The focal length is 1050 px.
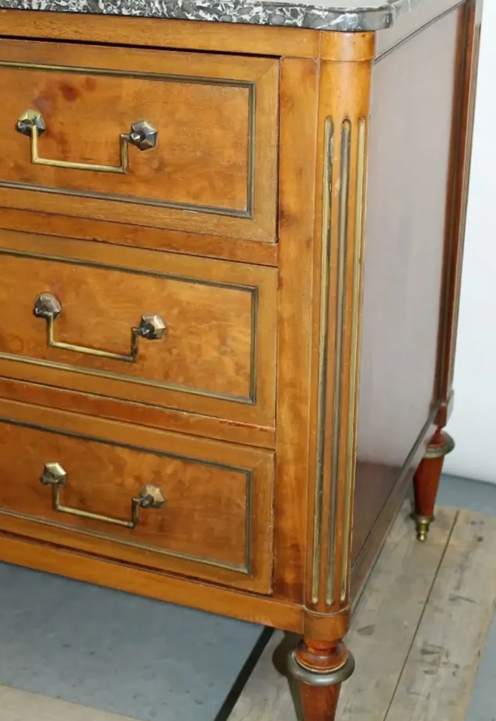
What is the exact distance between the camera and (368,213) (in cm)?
110

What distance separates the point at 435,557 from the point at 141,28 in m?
1.02

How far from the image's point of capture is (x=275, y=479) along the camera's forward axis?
3.86 feet

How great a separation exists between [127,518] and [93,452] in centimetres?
9

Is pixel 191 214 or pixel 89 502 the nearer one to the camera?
pixel 191 214

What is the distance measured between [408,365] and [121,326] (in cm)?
45

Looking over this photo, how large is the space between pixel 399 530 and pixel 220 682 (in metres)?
0.42

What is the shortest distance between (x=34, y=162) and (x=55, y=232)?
0.26 feet

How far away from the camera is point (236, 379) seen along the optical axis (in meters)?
1.15

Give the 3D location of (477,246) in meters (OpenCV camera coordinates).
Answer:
(0.41, -0.20, 1.87)

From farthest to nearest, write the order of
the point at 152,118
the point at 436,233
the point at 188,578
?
the point at 436,233 → the point at 188,578 → the point at 152,118

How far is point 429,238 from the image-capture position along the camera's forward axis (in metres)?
1.46

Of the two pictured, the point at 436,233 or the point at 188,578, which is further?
the point at 436,233

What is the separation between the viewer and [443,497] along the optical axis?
1981 mm

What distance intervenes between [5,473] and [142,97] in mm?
520

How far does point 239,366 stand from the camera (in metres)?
1.14

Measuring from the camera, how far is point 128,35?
1045mm

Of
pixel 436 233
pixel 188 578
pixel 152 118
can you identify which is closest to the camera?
pixel 152 118

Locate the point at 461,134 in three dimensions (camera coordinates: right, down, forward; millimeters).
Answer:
(312, -330, 1530)

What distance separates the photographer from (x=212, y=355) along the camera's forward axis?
1150 mm

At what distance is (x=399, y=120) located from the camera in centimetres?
118

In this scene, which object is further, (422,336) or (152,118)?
(422,336)

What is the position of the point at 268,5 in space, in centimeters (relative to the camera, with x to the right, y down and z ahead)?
(2, -33, 96)
